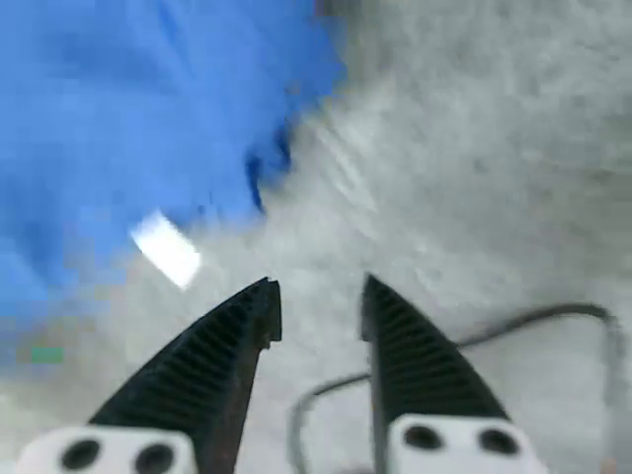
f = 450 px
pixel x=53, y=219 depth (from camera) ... 17.4 cm
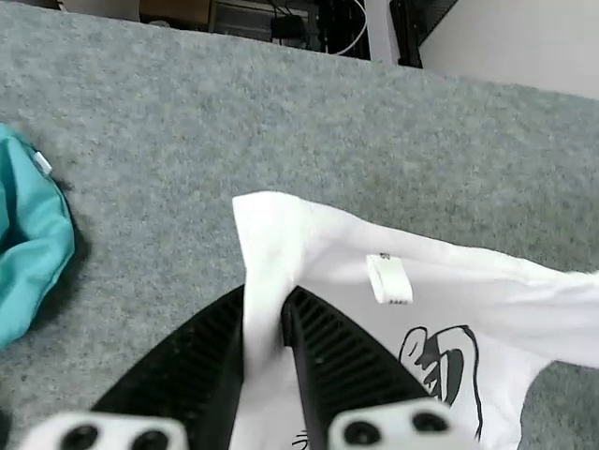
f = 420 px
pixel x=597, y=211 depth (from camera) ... 41.7 cm
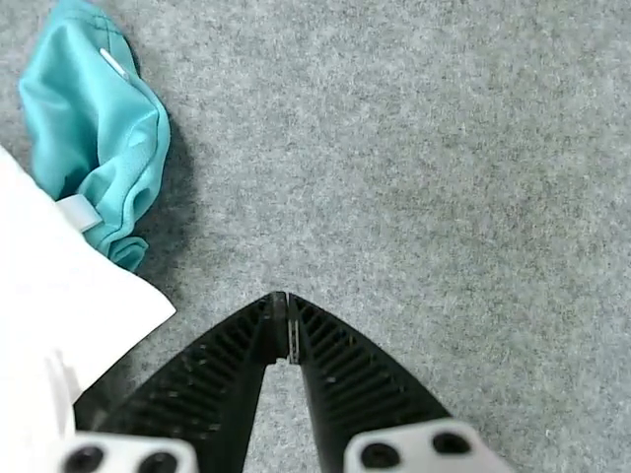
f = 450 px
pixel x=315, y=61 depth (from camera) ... 22.7 cm
